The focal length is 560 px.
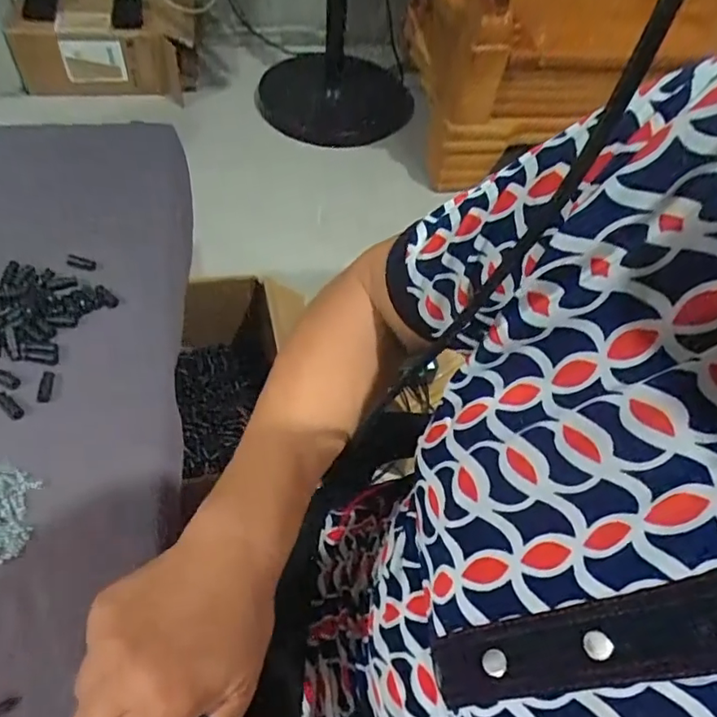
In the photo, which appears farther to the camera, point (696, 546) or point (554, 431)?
point (554, 431)

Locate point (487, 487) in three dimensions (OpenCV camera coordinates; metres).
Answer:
(0.059, 0.060, 0.257)

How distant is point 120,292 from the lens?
49.7cm

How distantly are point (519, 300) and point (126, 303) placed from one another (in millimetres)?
367

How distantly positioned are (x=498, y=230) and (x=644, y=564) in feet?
0.555

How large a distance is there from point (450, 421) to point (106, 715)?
0.219m

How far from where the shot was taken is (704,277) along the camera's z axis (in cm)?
21.1

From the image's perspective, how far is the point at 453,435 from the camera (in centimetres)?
28.7

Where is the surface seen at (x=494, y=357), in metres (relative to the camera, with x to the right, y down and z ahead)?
(0.067, 0.000, 0.283)

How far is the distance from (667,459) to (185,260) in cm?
56.9

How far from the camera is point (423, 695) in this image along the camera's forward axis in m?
0.279

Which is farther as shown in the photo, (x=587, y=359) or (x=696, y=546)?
(x=587, y=359)

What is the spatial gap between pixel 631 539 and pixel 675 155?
0.477ft

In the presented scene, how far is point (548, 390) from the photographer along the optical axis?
258 mm

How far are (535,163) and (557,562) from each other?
188 mm

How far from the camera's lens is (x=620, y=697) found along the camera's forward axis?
19.7 cm

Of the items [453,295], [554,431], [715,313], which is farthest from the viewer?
[453,295]

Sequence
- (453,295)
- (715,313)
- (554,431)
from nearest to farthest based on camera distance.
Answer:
(715,313) < (554,431) < (453,295)

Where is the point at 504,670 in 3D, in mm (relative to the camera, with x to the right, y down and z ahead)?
(59, 128, 224)

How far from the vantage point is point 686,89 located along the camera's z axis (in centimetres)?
22.8

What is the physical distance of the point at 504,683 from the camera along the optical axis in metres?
0.222

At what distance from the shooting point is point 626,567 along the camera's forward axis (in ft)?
0.684

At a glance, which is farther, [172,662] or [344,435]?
[344,435]
